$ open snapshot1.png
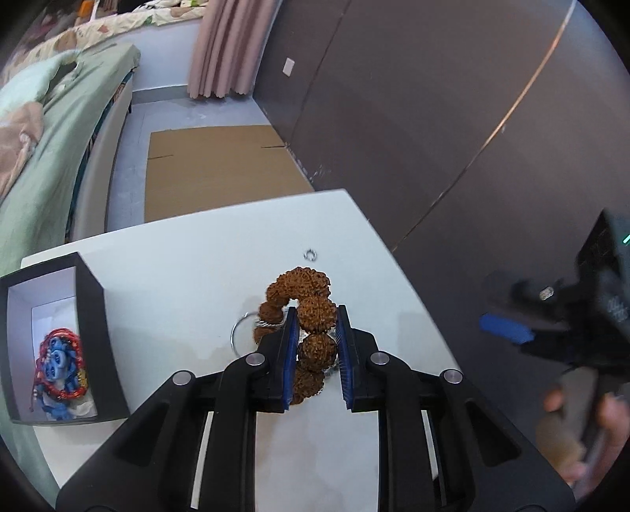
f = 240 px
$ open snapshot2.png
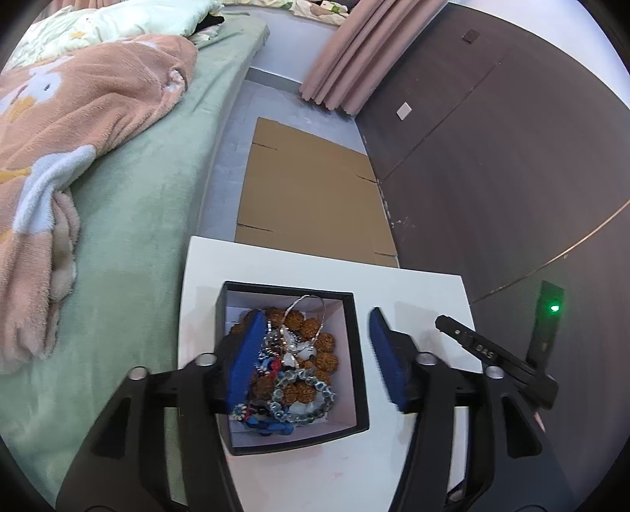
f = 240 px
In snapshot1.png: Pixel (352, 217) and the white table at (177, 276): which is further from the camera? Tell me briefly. Pixel (352, 217) lies farther out.
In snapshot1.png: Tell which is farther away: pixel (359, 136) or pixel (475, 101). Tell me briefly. Pixel (359, 136).
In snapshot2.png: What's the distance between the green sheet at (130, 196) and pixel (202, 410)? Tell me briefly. Close to 0.247m.
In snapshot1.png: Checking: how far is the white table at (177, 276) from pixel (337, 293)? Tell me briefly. Close to 0.157m.
